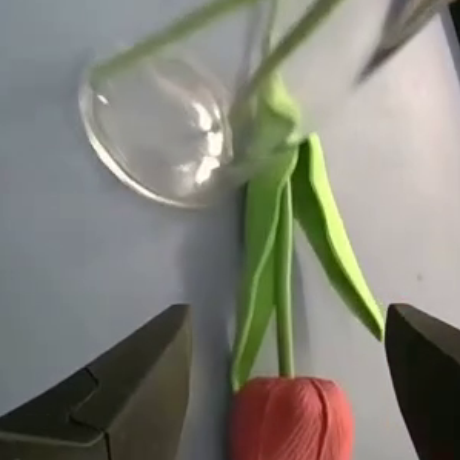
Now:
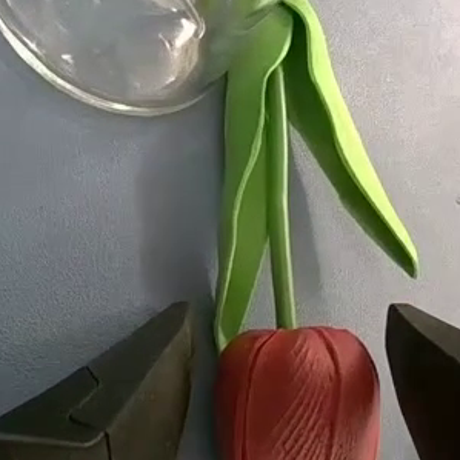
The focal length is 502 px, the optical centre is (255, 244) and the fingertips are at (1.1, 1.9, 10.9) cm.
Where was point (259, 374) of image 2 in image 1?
[271, 414]
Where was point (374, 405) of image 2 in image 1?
[348, 440]
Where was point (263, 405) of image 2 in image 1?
[271, 433]
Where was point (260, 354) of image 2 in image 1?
[272, 400]
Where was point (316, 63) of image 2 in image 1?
[316, 176]
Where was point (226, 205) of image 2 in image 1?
[245, 280]
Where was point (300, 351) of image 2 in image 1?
[299, 395]
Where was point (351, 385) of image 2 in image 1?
[334, 422]
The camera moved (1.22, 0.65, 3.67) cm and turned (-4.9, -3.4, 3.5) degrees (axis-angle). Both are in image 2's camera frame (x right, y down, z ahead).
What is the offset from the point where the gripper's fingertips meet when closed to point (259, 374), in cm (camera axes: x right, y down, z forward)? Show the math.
Match in image 1: (271, 414)
Lens distortion: small
Without the rotation = (271, 414) rotated by (4.9, 3.4, -3.5) degrees = (309, 366)
Parallax in x = 309 − 259 = 50 px
Pixels from centre = 309 − 255 = 54 px
Depth = (focal length × move right − pixels from centre × move ahead) / parallax = (502 × 1.22 − 54 × 3.67) / 50 = (612.44 − 198.18) / 50 = 414.26 / 50 = 8.3 cm
Right of the camera = (x − centre x) × depth / focal length = (259 − 255) × 8.3 / 502 = 0.1 cm
Down from the camera = (y − centre y) × depth / focal length = (374 − 244) × 8.3 / 502 = 2.1 cm
From the fingertips = (right, down, depth) − fingertips = (0.1, 2.1, 8.3) − (1.1, 1.9, 10.9) = (-1.0, 0.2, -2.6) cm
Between the fingers? maybe
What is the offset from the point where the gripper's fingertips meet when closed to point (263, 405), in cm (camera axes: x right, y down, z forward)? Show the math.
Match in image 1: (271, 433)
Lens distortion: small
Without the rotation = (271, 433) rotated by (4.9, 3.4, -3.5) degrees = (310, 384)
Parallax in x = 310 − 263 = 47 px
Pixels from centre = 310 − 255 = 55 px
Depth = (focal length × move right − pixels from centre × move ahead) / parallax = (502 × 1.22 − 55 × 3.67) / 47 = (612.44 − 201.85) / 47 = 410.59 / 47 = 8.7 cm
Right of the camera = (x − centre x) × depth / focal length = (263 − 255) × 8.7 / 502 = 0.1 cm
Down from the camera = (y − centre y) × depth / focal length = (405 − 244) × 8.7 / 502 = 2.8 cm
From the fingertips = (right, down, depth) − fingertips = (0.1, 2.8, 8.7) − (1.1, 1.9, 10.9) = (-1.0, 0.9, -2.2) cm
Between the fingers? yes
